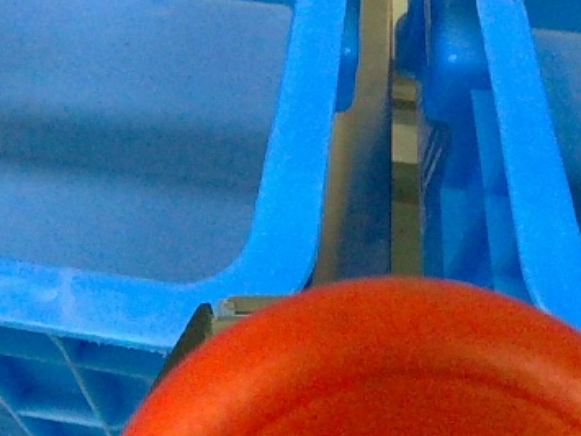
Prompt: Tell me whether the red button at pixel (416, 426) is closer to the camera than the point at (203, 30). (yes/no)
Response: Yes.

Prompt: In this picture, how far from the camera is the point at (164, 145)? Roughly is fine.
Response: 0.37m.

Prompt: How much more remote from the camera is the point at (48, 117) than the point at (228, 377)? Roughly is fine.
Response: 0.32m.

